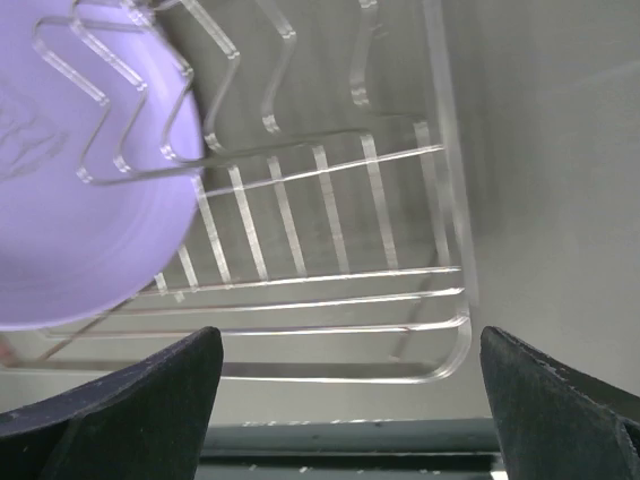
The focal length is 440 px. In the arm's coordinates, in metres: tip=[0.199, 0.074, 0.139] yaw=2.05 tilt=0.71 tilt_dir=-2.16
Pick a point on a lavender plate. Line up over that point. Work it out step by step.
Lavender plate: at (81, 246)
Spot straight below the gripper: (438, 257)
Error right in the image ~ -0.193 m
Error up in the image ~ 0.006 m
Image right, in the arm's axes = (cos(yaw), sin(yaw)) = (cos(2.05), sin(2.05)) = (-0.461, 0.887)
Image up, in the arm's axes = (-sin(yaw), cos(yaw)) = (-0.887, -0.461)
Move = error right * image right + error up * image up = -0.193 * (-0.461, 0.887) + 0.006 * (-0.887, -0.461) = (0.084, -0.174) m
New position = tip + move = (0.199, 0.074) + (0.084, -0.174) = (0.283, -0.100) m
Distance to move = sqrt(0.084**2 + (-0.174)**2) = 0.193 m
Lined up before moving (within 0.02 m)? 0.193 >= 0.02, so no
